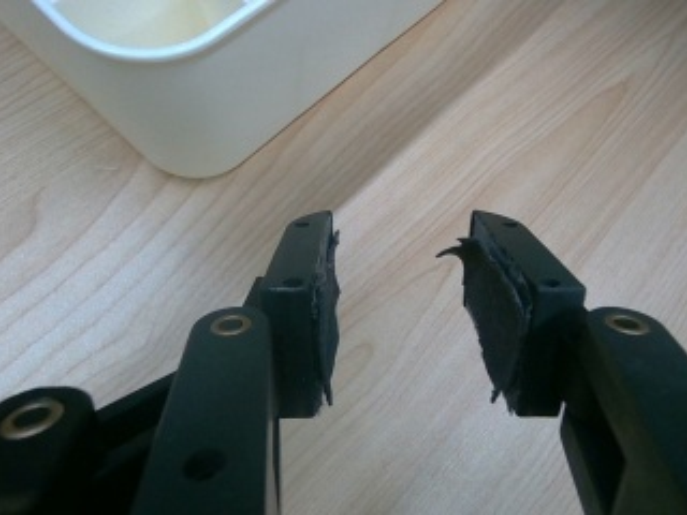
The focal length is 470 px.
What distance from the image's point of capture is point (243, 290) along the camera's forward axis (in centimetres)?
17.9

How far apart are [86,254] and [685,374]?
0.609ft

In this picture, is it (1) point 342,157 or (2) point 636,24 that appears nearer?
(1) point 342,157

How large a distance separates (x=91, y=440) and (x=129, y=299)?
12.2 cm

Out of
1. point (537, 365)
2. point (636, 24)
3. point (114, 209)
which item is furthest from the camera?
point (636, 24)

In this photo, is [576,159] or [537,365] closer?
[537,365]

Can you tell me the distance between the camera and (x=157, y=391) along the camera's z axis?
74mm

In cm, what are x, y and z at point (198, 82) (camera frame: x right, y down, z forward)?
(-4.0, -4.9, 13.3)

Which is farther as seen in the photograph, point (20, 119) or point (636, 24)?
point (636, 24)

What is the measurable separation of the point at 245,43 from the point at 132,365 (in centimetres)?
11.4

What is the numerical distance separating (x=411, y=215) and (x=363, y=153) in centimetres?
3.5

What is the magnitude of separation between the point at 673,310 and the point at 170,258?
0.209 metres

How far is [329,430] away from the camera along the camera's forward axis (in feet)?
0.542

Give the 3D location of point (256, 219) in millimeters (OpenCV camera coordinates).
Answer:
(-35, -15, 189)

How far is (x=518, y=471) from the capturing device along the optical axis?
0.543 feet

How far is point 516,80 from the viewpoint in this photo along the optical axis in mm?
226

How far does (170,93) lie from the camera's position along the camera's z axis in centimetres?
13.3

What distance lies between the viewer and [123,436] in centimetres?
6.9

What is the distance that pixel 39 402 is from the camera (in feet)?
0.206

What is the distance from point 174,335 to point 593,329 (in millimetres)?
143

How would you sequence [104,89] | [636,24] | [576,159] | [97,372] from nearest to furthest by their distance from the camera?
[104,89], [97,372], [576,159], [636,24]

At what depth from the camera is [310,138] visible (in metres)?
0.204

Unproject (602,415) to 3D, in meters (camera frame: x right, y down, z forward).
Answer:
(0.038, 0.023, 0.066)
